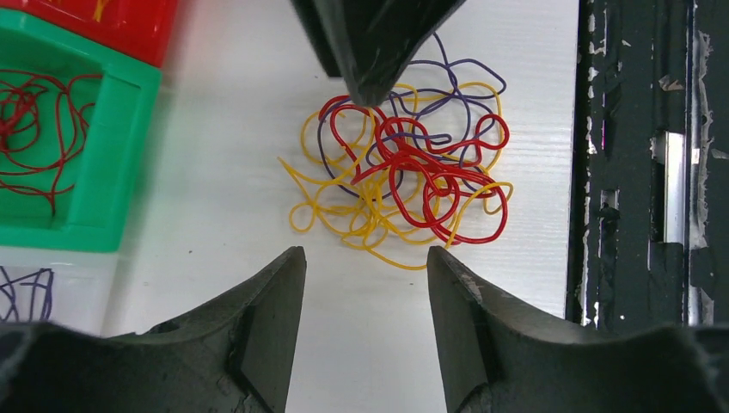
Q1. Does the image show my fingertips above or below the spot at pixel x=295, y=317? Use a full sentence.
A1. In the image, the fingertips are above the spot at pixel x=295, y=317.

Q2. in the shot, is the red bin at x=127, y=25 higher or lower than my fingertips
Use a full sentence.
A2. In the shot, the red bin at x=127, y=25 appears higher than the fingertips.

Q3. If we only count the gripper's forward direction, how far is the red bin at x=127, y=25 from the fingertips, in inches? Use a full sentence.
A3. The red bin at x=127, y=25 lies ahead of the gripper tips, along the gripper axis, by 5.7 in.

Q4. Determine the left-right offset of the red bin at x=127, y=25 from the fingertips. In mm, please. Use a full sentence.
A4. The side-to-side move that centers the gripper on the red bin at x=127, y=25 is 142 mm to the left.

